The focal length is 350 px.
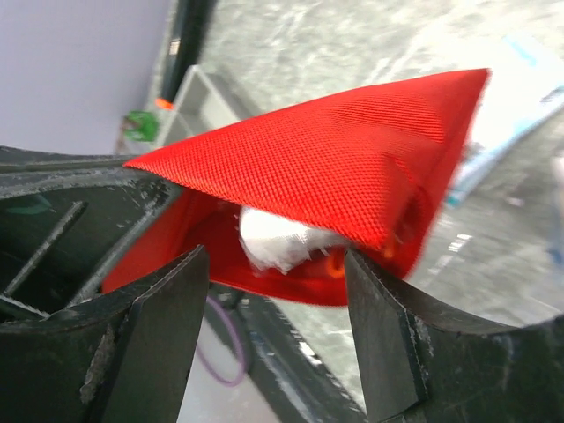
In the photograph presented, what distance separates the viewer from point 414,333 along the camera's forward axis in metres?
0.066

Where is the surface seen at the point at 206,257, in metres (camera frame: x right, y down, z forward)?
(-0.034, 0.020, 0.142)

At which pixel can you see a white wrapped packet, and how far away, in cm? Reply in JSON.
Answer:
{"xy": [282, 242], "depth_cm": 15.4}

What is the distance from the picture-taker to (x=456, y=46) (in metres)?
0.267

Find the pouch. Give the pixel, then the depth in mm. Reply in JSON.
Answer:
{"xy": [335, 168], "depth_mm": 95}

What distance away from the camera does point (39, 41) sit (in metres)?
0.467

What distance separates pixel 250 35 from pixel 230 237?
1.035ft

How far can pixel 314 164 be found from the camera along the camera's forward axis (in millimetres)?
97

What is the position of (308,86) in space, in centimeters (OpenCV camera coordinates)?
(2.1, -12.8, 36.1)

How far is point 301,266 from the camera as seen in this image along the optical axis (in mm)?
166

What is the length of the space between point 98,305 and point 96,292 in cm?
7.3

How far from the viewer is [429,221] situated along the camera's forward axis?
108 millimetres

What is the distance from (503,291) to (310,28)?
0.299 m

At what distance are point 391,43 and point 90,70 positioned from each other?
1.519ft

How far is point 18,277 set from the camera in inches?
5.22

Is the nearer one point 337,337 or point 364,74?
point 364,74

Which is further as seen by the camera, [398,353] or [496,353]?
[398,353]

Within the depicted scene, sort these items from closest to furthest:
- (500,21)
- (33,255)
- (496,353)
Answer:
(496,353) → (33,255) → (500,21)

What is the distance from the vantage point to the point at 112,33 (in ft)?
1.693
